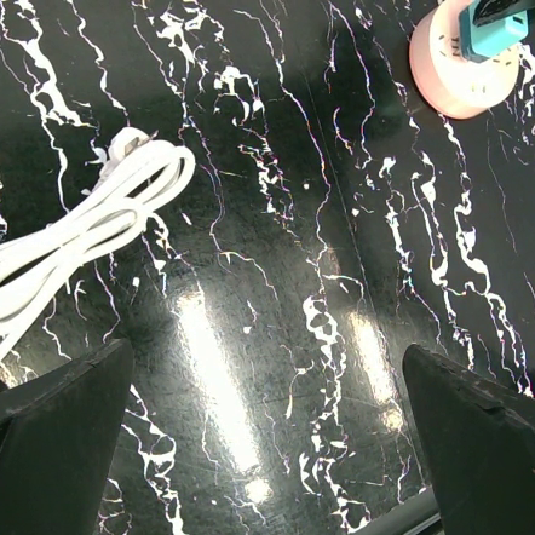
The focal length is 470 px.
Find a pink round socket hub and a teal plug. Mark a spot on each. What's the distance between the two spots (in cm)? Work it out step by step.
Pink round socket hub: pixel (462, 87), depth ~ 40.5 cm
Teal plug: pixel (482, 42), depth ~ 36.9 cm
Gap across the image ~ 2.0 cm
Depth gap = 40.5 - 36.9 = 3.6 cm
Straight-line distance = sqrt(gap across the image**2 + depth gap**2) = sqrt(2.0**2 + 3.6**2) = 4.1 cm
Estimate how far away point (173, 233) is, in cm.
34.8
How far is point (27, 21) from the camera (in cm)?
31.5
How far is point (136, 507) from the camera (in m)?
0.337
